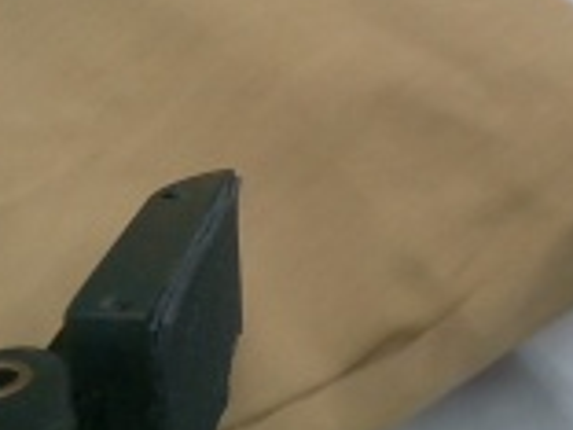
estimated 3D distance, the spot at pixel 189,424 to the spot at pixel 53,196 ... 3.9 inches.
estimated 3D distance, the spot at pixel 273,376 to the spot at pixel 196,398 ... 2.4 inches.
estimated 3D distance, the spot at pixel 416,321 to the spot at pixel 449,31 ... 2.4 inches.
camera proximity the spot at pixel 449,31 vs the spot at pixel 196,398 ... The spot at pixel 196,398.
